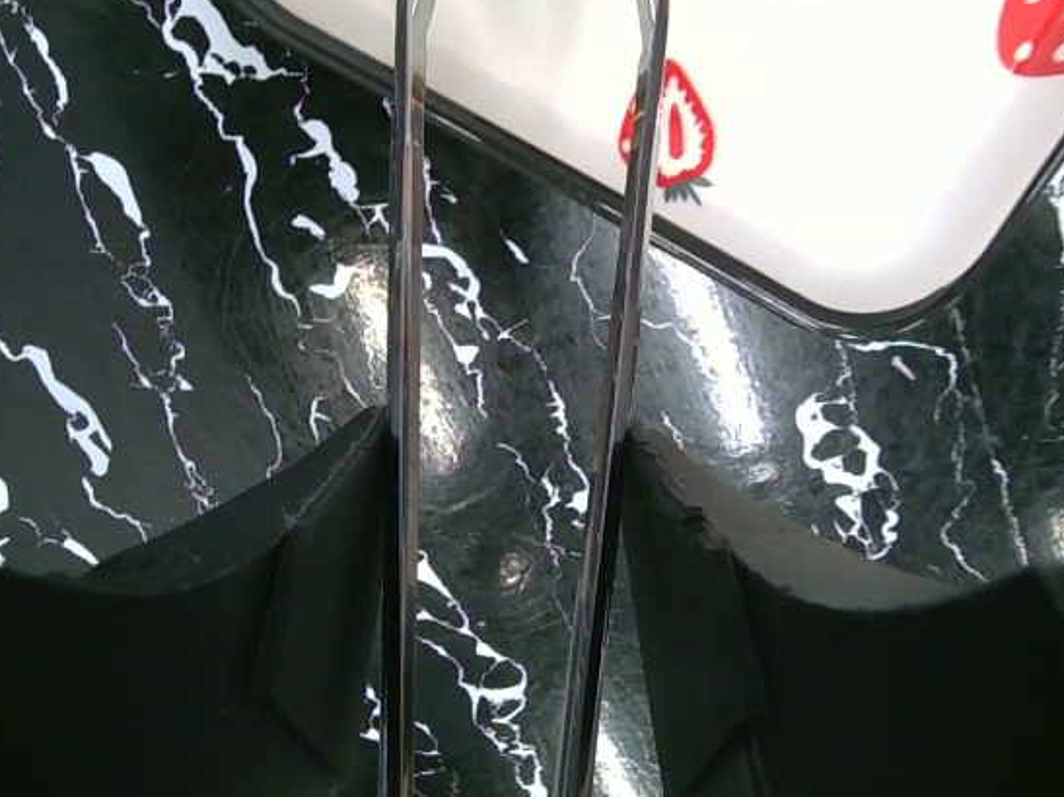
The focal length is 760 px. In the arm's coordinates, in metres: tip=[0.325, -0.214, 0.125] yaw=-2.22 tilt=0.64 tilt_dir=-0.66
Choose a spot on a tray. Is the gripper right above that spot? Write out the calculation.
Tray: pixel (897, 37)
Going straight down, the gripper lands at: (508, 319)
Error right in the image ~ 0.119 m
Error up in the image ~ 0.091 m
Image right, in the arm's axes = (cos(yaw), sin(yaw)) = (cos(-2.22), sin(-2.22)) = (-0.605, -0.797)
Image up, in the arm's axes = (-sin(yaw), cos(yaw)) = (0.797, -0.605)
Move = error right * image right + error up * image up = 0.119 * (-0.605, -0.797) + 0.091 * (0.797, -0.605) = (0.001, -0.150) m
New position = tip + move = (0.325, -0.214) + (0.001, -0.150) = (0.326, -0.364) m
Length of the move = sqrt(0.001**2 + (-0.150)**2) = 0.150 m
Lined up (within 0.02 m)? 0.150 >= 0.02, so no
